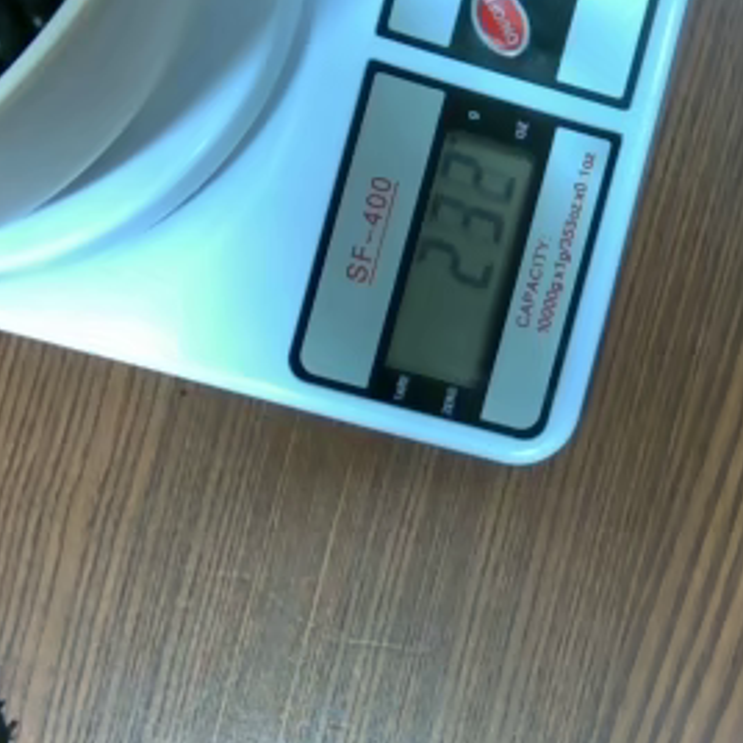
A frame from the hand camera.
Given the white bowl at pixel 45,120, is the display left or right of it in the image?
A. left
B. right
B
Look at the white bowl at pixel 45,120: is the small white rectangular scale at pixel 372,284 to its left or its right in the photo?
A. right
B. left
A
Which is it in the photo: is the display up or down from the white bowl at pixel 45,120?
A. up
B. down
B
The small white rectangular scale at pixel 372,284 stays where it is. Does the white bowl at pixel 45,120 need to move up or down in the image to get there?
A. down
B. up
A
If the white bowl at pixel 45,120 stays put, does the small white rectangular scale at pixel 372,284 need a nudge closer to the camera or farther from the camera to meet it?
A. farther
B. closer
B
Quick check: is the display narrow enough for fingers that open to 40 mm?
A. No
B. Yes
B
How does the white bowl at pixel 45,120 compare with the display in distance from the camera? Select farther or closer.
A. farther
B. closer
B
